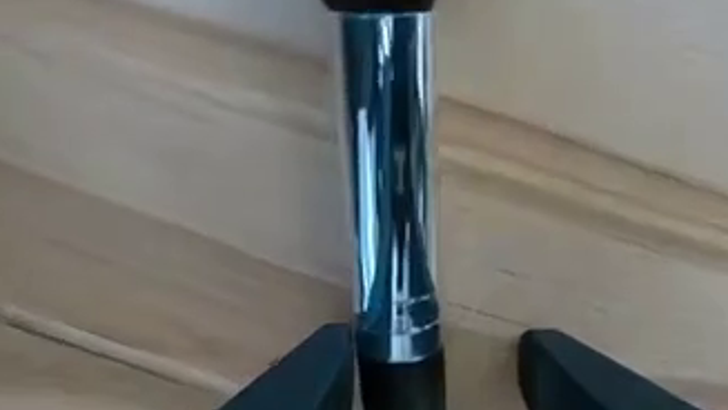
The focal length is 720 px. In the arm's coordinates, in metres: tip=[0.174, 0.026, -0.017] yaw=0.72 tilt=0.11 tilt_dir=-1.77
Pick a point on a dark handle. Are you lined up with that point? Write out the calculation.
Dark handle: at (401, 386)
Spot straight below the gripper: (457, 365)
Offset right in the picture: about -0.007 m
Offset up in the picture: about 0.005 m (measured parallel to the ground, though from here the point appears below the landing spot)
Picture right, in the arm's axes = (cos(yaw), sin(yaw)) = (cos(0.72), sin(0.72)) = (0.752, 0.659)
Picture up, in the arm's axes = (-sin(yaw), cos(yaw)) = (-0.659, 0.752)
Move = offset right * picture right + offset up * picture up = -0.007 * (0.752, 0.659) + 0.005 * (-0.659, 0.752) = (-0.009, -0.001) m
Goal = tip + move = (0.174, 0.026) + (-0.009, -0.001) = (0.165, 0.025) m
Length of the move = sqrt((-0.009)^2 + (-0.001)^2) = 0.009 m
Lined up (within 0.02 m)? 0.009 < 0.02, so yes
